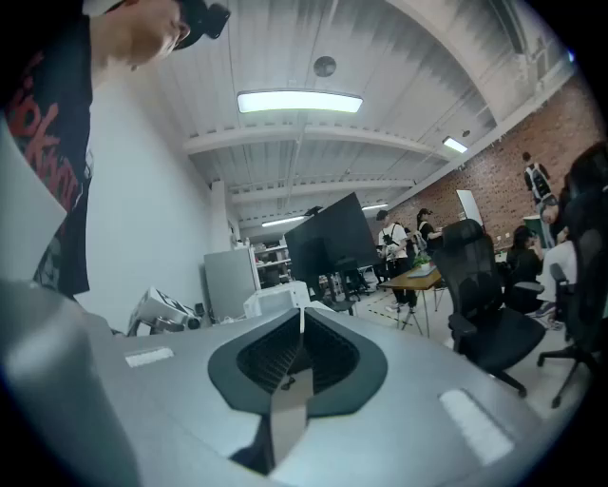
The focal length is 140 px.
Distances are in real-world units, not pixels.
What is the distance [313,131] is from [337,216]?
1.181 m

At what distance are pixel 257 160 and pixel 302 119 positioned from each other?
0.994 metres

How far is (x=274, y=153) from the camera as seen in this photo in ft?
6.665

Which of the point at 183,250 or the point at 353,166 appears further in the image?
the point at 353,166

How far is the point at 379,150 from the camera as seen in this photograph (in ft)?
7.721

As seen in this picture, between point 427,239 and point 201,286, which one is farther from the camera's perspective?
point 427,239

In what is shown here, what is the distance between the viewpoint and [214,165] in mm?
1886

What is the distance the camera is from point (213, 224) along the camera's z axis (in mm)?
2061

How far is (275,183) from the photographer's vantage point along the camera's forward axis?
9.252 feet

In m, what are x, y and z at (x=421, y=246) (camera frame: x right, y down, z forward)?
(2.174, 0.106, 2.176)

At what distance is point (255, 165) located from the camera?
2181 millimetres

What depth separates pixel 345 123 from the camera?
5.469ft

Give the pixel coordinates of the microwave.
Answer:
[276,301]

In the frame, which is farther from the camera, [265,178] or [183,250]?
[265,178]

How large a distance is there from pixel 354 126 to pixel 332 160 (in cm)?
77.9

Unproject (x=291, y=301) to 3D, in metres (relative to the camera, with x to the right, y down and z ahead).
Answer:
(-0.087, 0.522, 1.177)

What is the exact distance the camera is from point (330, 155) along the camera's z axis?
2.335 m

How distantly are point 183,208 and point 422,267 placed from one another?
2605mm
